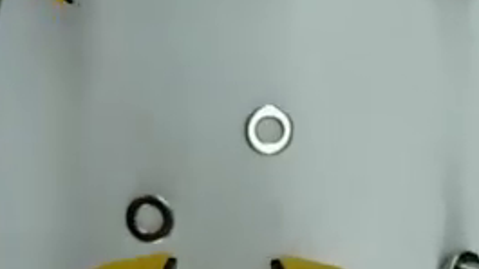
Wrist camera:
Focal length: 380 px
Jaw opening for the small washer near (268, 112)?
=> 18 mm
